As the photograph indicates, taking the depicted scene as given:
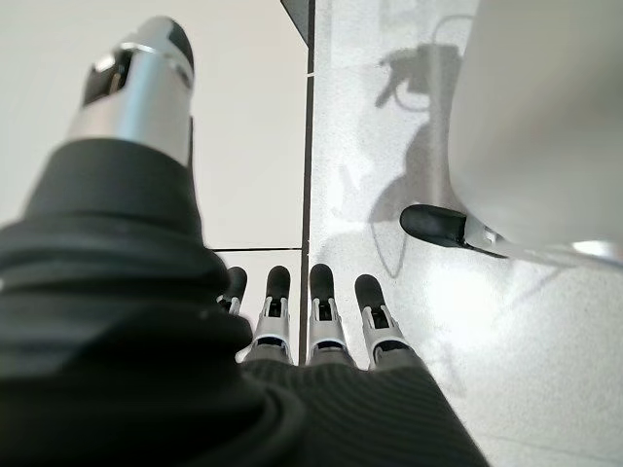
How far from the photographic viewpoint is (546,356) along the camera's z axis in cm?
46.1

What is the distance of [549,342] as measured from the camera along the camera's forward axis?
0.46m

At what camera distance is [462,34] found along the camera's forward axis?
0.52 meters

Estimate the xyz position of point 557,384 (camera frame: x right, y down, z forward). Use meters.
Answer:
(0.387, 0.245, 0.455)

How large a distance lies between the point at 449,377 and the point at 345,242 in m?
0.27

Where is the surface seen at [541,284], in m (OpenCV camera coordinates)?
(0.375, 0.102, 0.468)

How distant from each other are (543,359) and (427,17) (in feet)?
1.88

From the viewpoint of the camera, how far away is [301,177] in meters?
0.56

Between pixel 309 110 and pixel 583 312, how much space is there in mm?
528

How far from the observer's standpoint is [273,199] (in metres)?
0.46

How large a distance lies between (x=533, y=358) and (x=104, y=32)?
2.132 ft

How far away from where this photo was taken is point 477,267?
0.50m

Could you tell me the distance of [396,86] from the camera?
21.35 inches

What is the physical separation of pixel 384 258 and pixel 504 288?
17.8 cm

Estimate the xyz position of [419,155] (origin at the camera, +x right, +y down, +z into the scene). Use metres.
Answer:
(0.219, -0.105, 0.525)

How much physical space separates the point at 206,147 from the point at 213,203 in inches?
2.38

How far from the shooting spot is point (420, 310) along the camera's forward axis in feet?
1.72

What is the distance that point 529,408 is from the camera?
0.47 m
